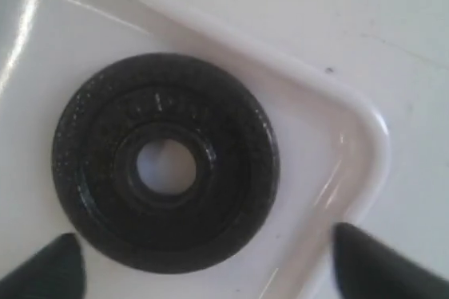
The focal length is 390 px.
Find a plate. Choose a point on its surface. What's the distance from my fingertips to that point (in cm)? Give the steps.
Where the fingertips would meet: pixel (199, 278), depth ≈ 12.0 cm
Plate: pixel (226, 119), depth ≈ 15.4 cm
Ahead = object depth - fingertip depth = 15.4 - 12.0 = 3.4 cm
Right of the fingertips ≈ 1.0 cm
Down from the fingertips ≈ -5.3 cm
Total distance = √(ahead² + right² + down²) = √(3.4² + 1.0² + (-5.3)²) = 6.4 cm
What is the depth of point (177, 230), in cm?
16.1
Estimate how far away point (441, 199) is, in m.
0.156
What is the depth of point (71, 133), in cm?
15.8
